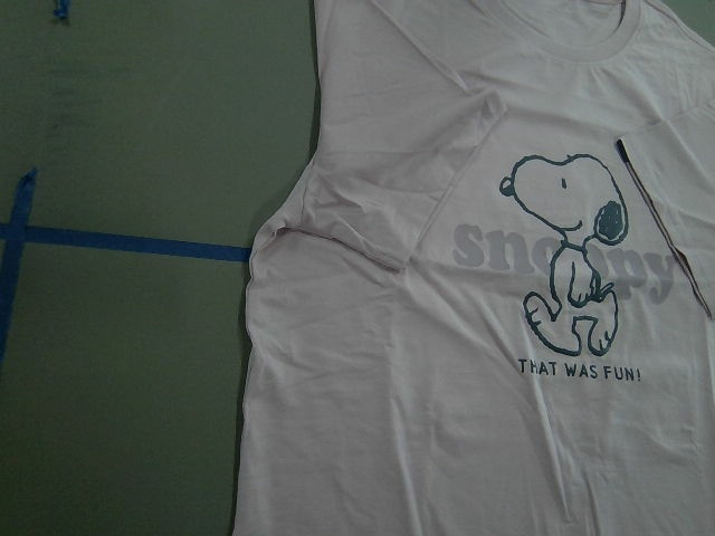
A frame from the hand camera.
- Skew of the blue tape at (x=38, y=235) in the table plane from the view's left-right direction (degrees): 2
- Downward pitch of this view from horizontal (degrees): 70
